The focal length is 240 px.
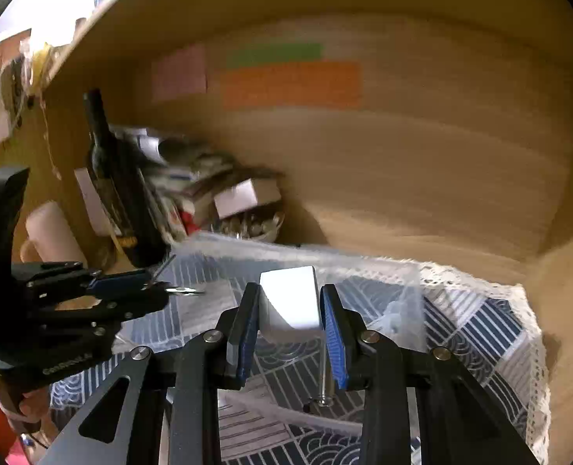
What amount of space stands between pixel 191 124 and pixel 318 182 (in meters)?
0.24

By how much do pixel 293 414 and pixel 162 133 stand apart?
0.34 m

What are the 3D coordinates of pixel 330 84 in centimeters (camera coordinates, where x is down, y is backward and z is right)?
(-17.9, -24.9, 5.3)

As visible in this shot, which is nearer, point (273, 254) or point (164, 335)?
point (164, 335)

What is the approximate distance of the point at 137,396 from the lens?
0.149 ft

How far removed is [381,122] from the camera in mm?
250

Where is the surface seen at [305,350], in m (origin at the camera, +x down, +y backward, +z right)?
(0.119, -0.224, 0.019)

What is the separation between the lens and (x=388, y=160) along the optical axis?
272mm

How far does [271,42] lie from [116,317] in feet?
1.10

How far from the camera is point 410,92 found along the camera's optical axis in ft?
0.70

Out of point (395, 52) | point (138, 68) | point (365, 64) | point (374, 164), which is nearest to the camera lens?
point (395, 52)

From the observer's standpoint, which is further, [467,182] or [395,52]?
[467,182]

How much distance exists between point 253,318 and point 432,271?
26.4cm

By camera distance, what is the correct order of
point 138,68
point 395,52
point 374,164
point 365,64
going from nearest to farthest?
point 395,52, point 365,64, point 374,164, point 138,68

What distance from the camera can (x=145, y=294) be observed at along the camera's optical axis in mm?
144

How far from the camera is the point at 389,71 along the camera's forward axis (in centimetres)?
20.9

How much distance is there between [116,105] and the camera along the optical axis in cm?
36.1

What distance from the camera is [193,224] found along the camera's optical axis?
0.34 meters

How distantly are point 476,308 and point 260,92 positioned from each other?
0.40 metres

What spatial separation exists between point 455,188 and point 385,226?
0.12m

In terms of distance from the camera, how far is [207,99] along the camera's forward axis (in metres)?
0.33

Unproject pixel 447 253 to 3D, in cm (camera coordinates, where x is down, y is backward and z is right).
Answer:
(3.1, -29.5, 23.6)
